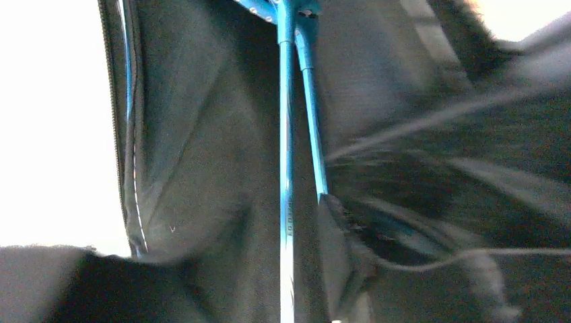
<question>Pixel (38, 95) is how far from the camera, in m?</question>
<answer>0.205 m</answer>
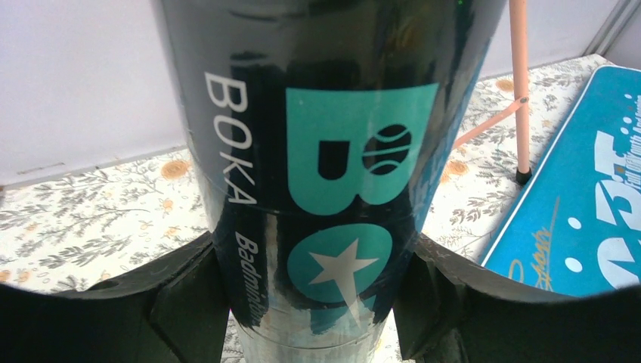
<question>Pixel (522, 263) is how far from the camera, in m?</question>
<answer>0.367 m</answer>
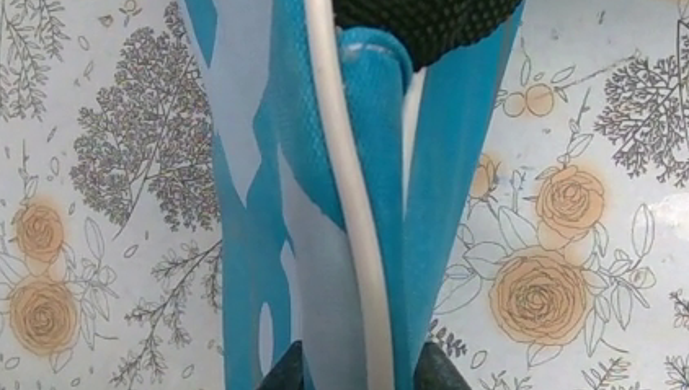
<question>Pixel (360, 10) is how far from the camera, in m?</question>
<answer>0.078 m</answer>
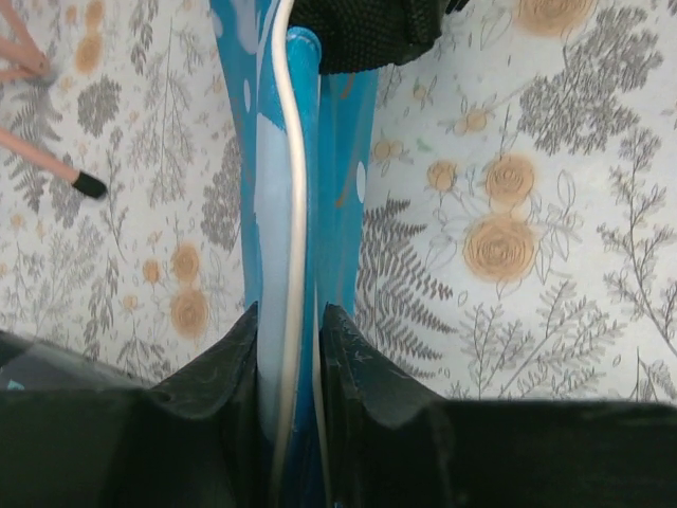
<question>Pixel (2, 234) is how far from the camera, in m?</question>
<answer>0.473 m</answer>
